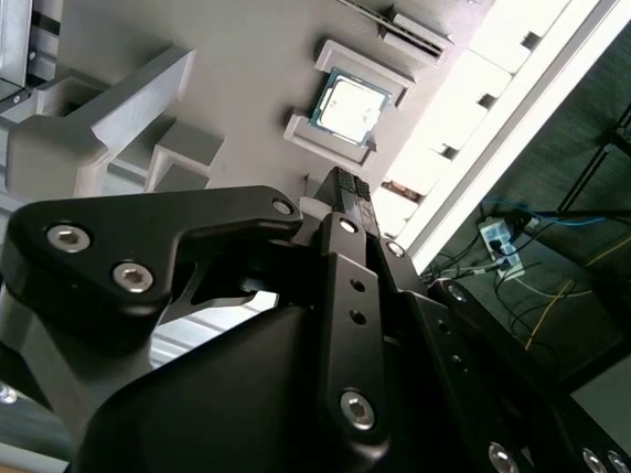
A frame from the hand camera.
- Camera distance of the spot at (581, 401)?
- Maybe 1.653 metres.
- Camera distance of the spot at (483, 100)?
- Maybe 0.274 metres.
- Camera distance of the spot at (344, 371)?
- Maybe 0.072 metres.
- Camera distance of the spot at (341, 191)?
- Maybe 0.156 metres.
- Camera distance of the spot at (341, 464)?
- Maybe 0.062 metres.
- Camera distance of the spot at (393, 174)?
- Maybe 0.304 metres.
